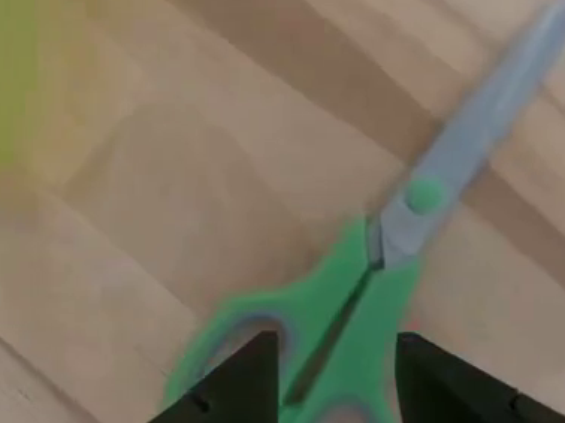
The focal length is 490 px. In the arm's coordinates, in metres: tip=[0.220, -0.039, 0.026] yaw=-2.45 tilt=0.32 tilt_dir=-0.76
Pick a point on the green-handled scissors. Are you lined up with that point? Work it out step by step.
Green-handled scissors: pixel (368, 319)
Going straight down, the gripper lands at: (338, 326)
Offset right in the picture ≈ 0.010 m
Offset up in the picture ≈ 0.002 m
Picture right, in the arm's axes = (cos(yaw), sin(yaw)) = (cos(-2.45), sin(-2.45)) = (-0.770, -0.638)
Picture up, in the arm's axes = (-sin(yaw), cos(yaw)) = (0.638, -0.770)
Move = offset right * picture right + offset up * picture up = 0.010 * (-0.770, -0.638) + 0.002 * (0.638, -0.770) = (-0.006, -0.008) m
Target = tip + move = (0.220, -0.039) + (-0.006, -0.008) = (0.214, -0.047) m
Length of the move = sqrt((-0.006)^2 + (-0.008)^2) = 0.010 m
Lined up (within 0.02 m)? 0.010 < 0.02, so yes
